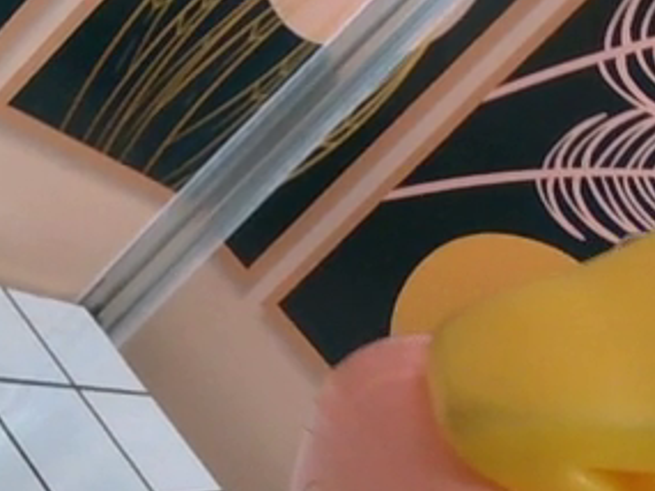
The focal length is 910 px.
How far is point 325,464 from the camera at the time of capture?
8.0 centimetres

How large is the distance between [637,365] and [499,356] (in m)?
0.011

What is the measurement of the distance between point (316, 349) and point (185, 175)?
181mm

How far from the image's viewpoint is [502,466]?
2.58 inches

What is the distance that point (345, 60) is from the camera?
78.0cm

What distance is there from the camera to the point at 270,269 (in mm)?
793

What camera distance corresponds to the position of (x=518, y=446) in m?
0.064

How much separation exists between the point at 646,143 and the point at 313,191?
27.7 cm

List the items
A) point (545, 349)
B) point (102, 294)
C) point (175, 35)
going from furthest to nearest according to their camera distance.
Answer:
point (102, 294) > point (175, 35) > point (545, 349)

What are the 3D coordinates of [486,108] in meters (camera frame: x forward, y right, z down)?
(0.753, 0.131, -0.111)

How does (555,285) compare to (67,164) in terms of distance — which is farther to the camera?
(67,164)

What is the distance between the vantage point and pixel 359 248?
2.520ft

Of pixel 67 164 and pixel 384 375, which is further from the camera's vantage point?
pixel 67 164

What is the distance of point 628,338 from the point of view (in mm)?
66

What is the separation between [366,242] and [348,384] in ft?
2.251

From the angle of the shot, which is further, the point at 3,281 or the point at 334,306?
the point at 334,306

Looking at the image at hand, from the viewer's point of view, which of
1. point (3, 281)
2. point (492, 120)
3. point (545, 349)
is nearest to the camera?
point (545, 349)

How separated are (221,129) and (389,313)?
20.3 centimetres

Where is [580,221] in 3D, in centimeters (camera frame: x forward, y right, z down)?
(70.5, 19.8, -1.9)

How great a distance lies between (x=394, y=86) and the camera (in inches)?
30.97

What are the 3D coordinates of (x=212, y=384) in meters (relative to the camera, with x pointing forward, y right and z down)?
(0.787, -0.098, 0.121)

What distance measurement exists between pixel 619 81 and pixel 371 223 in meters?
0.229

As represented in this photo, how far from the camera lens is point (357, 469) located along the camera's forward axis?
76 mm
